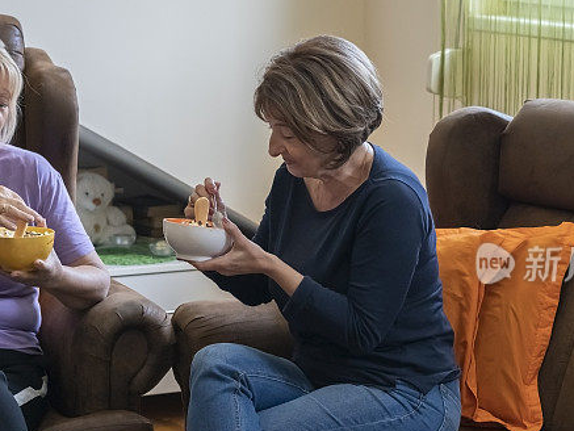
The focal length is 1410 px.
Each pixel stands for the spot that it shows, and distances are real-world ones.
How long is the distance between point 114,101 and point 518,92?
1.22m

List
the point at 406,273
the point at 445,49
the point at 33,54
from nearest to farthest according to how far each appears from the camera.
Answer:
the point at 406,273 → the point at 33,54 → the point at 445,49

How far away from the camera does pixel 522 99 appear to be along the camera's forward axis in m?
3.79

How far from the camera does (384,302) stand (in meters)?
2.42

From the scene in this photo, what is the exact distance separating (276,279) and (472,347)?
0.48 m

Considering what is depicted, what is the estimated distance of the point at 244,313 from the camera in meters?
2.81

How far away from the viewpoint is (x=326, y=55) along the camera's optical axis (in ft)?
8.11

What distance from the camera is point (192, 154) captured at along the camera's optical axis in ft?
14.4

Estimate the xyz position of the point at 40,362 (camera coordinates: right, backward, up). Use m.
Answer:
(-0.49, -2.79, -0.29)

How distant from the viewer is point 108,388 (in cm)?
276

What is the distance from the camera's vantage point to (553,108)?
289 cm

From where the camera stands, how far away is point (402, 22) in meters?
4.41

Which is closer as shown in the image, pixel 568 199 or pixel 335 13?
pixel 568 199

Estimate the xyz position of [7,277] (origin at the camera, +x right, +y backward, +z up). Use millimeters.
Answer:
(-554, -2778, -123)

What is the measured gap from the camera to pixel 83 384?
9.04 feet

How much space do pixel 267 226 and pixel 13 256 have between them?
57cm

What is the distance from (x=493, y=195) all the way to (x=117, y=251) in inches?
65.2

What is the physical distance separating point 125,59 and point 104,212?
47 centimetres

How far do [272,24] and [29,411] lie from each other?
83.0 inches

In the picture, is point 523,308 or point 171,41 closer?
point 523,308

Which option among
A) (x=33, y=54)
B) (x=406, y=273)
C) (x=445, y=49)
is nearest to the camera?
(x=406, y=273)

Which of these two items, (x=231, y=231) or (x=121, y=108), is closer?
(x=231, y=231)

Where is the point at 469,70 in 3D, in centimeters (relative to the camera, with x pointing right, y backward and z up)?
(51, -399, 41)
